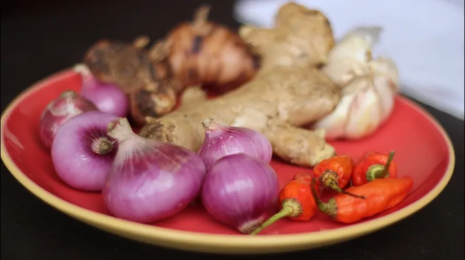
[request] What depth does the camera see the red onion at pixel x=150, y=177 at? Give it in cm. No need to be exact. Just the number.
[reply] 28
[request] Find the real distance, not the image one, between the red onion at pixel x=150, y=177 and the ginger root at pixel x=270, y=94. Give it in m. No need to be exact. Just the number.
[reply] 0.09
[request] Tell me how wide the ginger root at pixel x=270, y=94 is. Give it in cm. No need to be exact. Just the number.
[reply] 7
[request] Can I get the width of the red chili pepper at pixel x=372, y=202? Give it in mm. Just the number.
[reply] 12
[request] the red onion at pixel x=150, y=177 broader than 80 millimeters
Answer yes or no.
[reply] no
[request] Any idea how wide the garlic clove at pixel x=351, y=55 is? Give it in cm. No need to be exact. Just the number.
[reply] 2
